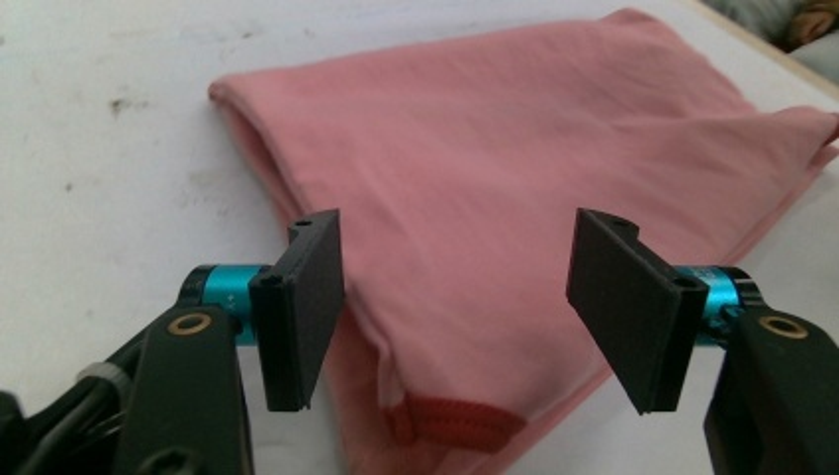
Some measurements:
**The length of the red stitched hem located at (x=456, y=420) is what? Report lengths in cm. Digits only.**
3.3

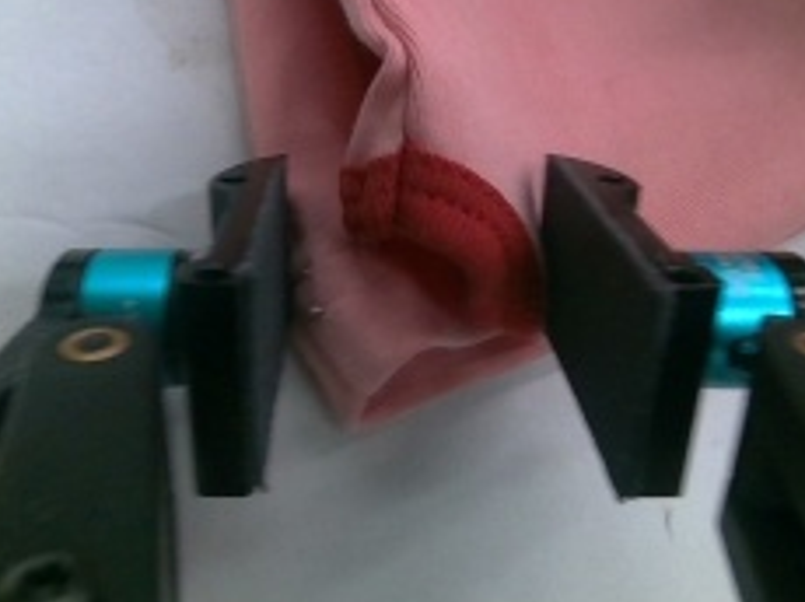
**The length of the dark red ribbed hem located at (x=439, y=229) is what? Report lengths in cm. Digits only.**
3.0

